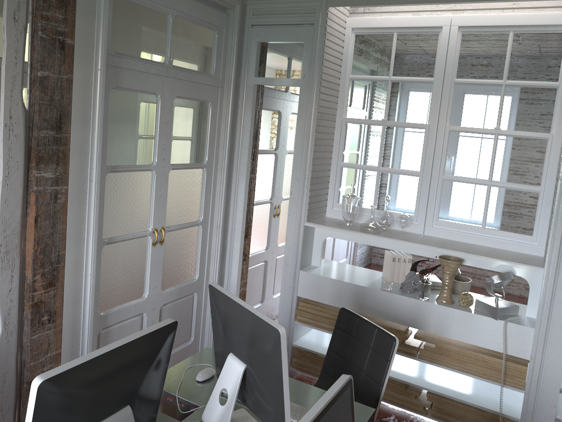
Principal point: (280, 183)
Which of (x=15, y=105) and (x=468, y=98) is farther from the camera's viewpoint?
(x=468, y=98)

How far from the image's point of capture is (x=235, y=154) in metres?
3.61

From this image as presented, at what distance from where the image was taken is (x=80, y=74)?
238 centimetres

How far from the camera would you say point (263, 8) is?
3.43 meters

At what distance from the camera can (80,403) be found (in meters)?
1.23

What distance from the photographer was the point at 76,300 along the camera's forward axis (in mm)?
2549

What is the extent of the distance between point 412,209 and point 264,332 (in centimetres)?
206

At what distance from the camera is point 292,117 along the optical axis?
4.50 metres

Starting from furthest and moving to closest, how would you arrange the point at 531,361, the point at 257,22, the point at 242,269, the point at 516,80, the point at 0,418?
the point at 242,269 → the point at 257,22 → the point at 516,80 → the point at 531,361 → the point at 0,418

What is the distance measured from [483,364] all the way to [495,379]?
0.10 metres

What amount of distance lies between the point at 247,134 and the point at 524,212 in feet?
6.33

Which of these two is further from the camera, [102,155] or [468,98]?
[468,98]

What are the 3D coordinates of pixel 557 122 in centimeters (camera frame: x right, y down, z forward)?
(165, -37, 290)

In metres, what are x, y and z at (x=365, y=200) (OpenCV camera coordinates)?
(0.61, 0.12, 3.54)

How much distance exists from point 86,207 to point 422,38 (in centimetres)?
238

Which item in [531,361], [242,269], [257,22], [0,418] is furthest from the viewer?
[242,269]

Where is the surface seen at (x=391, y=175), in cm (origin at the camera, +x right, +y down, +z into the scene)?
(78, -6, 344)

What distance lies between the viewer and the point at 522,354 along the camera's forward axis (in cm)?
277

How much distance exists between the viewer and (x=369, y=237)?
10.4 ft

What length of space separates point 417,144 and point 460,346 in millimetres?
1325

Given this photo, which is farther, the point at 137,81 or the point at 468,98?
the point at 468,98

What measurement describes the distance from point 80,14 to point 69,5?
0.21 feet

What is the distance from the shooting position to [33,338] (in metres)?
2.36
